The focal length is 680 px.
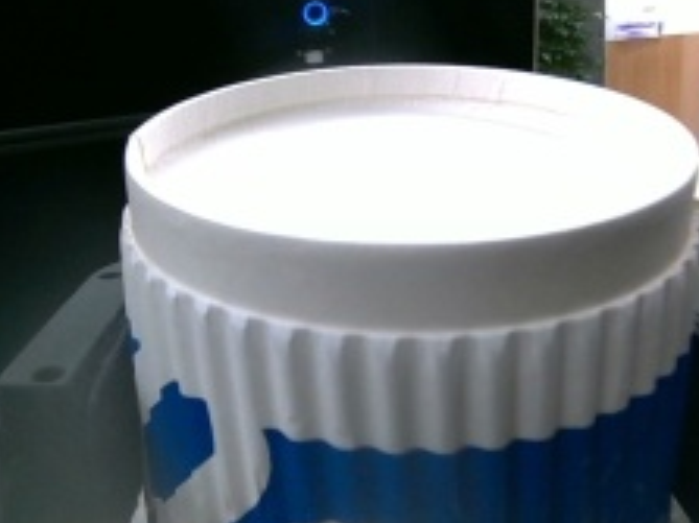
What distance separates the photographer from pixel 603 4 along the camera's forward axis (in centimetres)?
470.2

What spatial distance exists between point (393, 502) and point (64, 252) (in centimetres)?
132.7

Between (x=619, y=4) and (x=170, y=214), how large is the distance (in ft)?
17.230

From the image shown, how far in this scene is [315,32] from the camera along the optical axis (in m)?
1.619

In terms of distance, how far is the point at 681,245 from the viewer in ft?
0.215

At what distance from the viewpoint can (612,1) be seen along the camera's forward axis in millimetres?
4683

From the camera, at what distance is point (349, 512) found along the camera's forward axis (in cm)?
6.2

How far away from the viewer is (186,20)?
1384 millimetres

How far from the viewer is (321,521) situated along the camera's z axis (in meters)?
0.062

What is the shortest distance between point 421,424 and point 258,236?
0.069 feet

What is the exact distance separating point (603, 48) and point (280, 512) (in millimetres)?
5187

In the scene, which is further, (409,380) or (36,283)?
(36,283)

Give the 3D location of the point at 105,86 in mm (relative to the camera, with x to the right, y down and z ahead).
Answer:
(-470, -337, 1289)

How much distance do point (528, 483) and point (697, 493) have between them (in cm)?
3.4

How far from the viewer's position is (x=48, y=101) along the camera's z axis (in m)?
1.220

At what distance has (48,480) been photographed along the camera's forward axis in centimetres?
6.9

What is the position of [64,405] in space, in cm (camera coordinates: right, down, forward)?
(-2.9, 1.4, 6.7)

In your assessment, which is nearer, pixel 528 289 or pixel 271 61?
pixel 528 289

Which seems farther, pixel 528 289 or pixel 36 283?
pixel 36 283

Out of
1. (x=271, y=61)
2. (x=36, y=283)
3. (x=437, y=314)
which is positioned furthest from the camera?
(x=271, y=61)

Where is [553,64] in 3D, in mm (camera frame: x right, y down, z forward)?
(1403, -1364, 4729)

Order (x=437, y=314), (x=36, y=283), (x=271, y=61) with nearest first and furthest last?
(x=437, y=314), (x=36, y=283), (x=271, y=61)

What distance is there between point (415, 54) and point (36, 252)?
3.006ft
